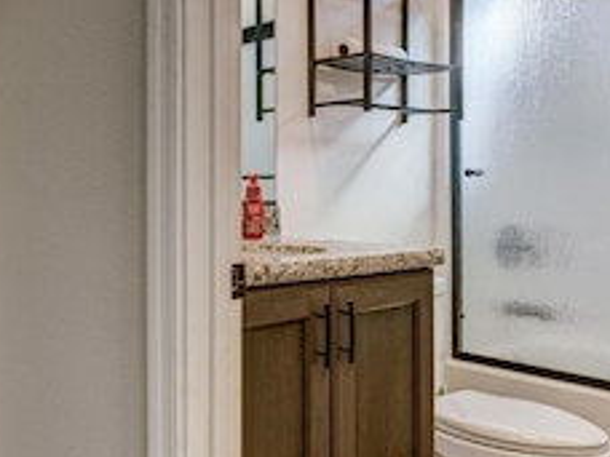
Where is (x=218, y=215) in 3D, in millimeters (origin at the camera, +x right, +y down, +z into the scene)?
(-134, -22, 1096)

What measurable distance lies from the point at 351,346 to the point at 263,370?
28 centimetres

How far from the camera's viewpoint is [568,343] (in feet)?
10.1

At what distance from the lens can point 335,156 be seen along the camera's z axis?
8.76ft

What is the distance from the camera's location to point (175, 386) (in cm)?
108

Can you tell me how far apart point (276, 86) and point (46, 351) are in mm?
1317

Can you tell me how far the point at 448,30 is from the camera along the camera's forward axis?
3202mm

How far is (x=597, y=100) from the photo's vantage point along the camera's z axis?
3.01 metres

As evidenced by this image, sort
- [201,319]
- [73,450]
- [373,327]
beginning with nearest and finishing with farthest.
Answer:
[201,319] < [73,450] < [373,327]

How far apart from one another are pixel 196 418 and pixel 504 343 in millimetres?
2323

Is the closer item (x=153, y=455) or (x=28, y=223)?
(x=153, y=455)

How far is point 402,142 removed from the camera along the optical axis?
118 inches

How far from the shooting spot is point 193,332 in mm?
1077

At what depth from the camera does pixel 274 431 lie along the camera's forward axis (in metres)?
1.64

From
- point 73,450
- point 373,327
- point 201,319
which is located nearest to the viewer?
point 201,319

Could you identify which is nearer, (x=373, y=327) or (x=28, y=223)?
(x=28, y=223)

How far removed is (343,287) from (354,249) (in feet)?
1.28

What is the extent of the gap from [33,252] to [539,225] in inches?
89.0

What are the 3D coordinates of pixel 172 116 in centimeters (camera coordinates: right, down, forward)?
(-20, -16, 105)

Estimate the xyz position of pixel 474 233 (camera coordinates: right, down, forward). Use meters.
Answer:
(0.67, 0.01, 3.27)

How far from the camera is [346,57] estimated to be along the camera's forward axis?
8.35ft

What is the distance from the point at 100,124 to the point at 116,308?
0.31 m
